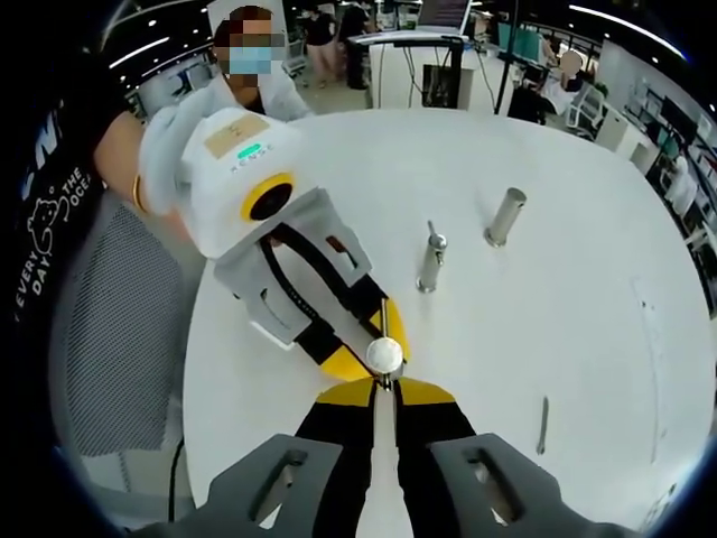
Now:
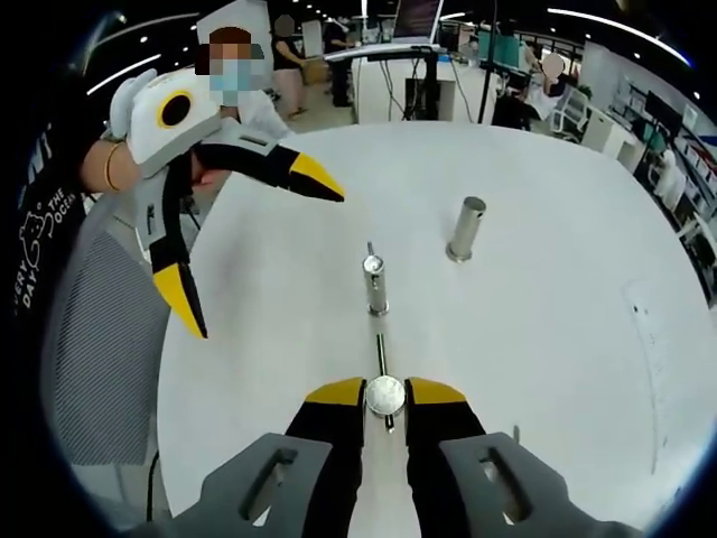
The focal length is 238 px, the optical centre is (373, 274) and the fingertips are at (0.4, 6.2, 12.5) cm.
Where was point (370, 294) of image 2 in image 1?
[423, 270]
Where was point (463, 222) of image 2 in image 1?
[504, 210]
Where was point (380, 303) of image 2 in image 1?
[429, 280]
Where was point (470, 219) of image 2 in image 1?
[511, 208]
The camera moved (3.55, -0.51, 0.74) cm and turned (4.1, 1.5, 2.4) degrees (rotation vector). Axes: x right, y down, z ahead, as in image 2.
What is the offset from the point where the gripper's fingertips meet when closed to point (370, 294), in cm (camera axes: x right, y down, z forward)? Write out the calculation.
In image 1: (423, 270)
Lens distortion: small
With the camera's turn undone = (423, 270) rotated by (-4.1, -1.5, -2.4) degrees = (417, 285)
Parallax in x = 417 - 370 = 47 px
Pixels from centre = 417 - 373 = 44 px
Depth = (focal length · move right - pixels from centre · move ahead) / parallax = (238 · 3.55 - 44 · 0.74) / 47 = (844.9 - 32.56) / 47 = 812.34 / 47 = 17.3 cm
Right of the camera = (x - centre x) · depth / focal length = (370 - 373) · 17.3 / 238 = -0.2 cm
Down from the camera = (y - centre y) · depth / focal length = (294 - 274) · 17.3 / 238 = 1.5 cm
Offset = (right, down, depth) - fingertips = (-0.2, 1.5, 17.3) - (0.4, 6.2, 12.5) = (-0.6, -4.7, 4.8) cm
Is that point where the fingertips would close? no
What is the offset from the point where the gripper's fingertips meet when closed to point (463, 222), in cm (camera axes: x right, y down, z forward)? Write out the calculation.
In image 1: (504, 210)
Lens distortion: too large to triangulate
Estimated depth ≈ 18.5 cm
Right of the camera ≈ 7.5 cm
Down from the camera ≈ -4.3 cm
Offset = (right, down, depth) - fingertips = (7.5, -4.3, 18.5) - (0.4, 6.2, 12.5) = (7.1, -10.5, 6.0) cm
Is that point where the fingertips would close? no
